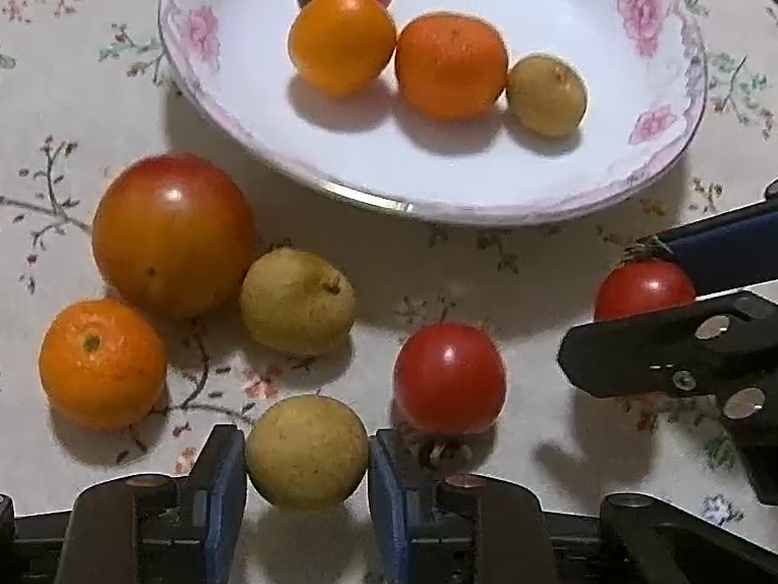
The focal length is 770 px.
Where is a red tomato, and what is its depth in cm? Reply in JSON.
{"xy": [448, 377], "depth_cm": 17.9}
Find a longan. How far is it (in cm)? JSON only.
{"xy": [309, 449], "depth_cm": 15.2}
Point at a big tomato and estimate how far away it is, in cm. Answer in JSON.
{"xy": [173, 237], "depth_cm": 18.7}
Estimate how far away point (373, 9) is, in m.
0.229
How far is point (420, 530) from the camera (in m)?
0.110
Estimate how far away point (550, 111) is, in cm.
23.0
